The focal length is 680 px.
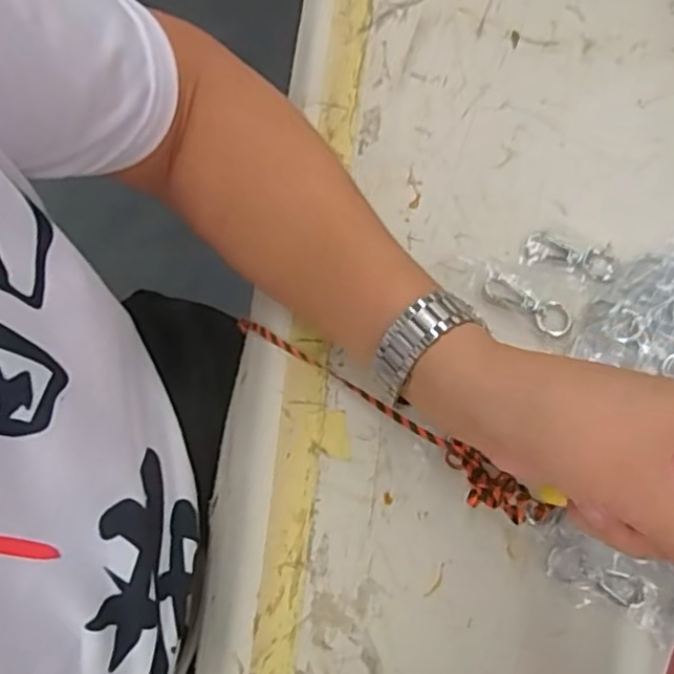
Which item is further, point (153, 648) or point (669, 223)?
point (669, 223)

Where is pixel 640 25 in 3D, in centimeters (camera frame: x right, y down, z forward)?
(20.2, -19.8, 49.1)

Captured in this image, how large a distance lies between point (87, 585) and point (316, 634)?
126 millimetres

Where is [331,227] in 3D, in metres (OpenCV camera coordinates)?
(-0.002, -0.049, 0.350)

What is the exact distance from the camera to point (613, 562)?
0.36m

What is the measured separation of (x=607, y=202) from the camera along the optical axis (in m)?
0.44

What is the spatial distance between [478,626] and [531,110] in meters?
0.32

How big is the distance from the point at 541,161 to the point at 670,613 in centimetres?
28.3

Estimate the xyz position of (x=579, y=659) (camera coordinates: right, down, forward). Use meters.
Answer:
(0.133, 0.179, 0.345)

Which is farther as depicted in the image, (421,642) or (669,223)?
(669,223)

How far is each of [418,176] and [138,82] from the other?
0.18 metres

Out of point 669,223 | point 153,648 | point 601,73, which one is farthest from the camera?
point 601,73

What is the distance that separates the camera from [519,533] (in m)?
0.37

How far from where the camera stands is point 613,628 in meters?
0.35

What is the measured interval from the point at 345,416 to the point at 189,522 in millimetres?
107

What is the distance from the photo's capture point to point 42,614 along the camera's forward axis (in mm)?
270

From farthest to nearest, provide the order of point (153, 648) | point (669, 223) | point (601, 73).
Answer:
point (601, 73)
point (669, 223)
point (153, 648)

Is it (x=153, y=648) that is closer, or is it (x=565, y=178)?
(x=153, y=648)

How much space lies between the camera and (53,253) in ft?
0.95

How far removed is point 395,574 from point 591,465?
0.14 meters

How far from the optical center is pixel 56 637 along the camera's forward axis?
275mm

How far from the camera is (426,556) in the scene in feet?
1.20

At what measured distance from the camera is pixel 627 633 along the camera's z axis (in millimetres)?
349
